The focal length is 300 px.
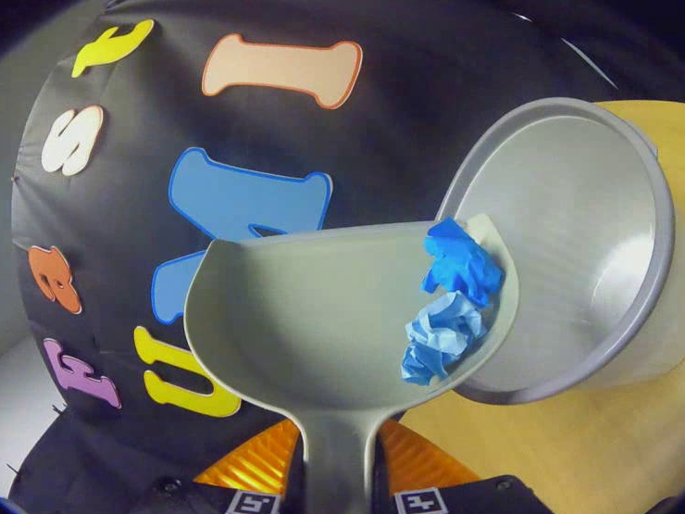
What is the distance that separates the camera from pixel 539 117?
8.34 inches

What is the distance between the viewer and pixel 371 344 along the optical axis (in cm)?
15.5

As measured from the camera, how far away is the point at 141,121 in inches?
17.22

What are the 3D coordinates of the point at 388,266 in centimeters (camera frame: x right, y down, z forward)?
(2.9, 0.6, 18.5)

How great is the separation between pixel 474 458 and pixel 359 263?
480mm

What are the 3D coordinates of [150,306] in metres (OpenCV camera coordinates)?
(-0.399, 0.104, 0.514)

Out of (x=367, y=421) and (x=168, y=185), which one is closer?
(x=367, y=421)

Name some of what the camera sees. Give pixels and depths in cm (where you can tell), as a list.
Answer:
- light blue paper wad [439, 332]: 13.8 cm
- dark blue paper wad [462, 259]: 15.3 cm
- dustpan [300, 319]: 17.2 cm
- garbage bin [578, 226]

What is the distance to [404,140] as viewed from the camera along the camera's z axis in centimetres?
51.6

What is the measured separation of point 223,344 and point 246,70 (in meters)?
0.566

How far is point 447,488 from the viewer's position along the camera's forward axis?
0.186 ft

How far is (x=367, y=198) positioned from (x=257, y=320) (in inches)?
15.98

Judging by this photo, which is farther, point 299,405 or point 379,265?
point 379,265

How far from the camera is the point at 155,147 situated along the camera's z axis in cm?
45.7

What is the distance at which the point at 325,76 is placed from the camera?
46.7cm

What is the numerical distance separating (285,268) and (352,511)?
166 millimetres

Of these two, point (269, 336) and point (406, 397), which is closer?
point (406, 397)

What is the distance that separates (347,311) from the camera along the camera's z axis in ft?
0.558
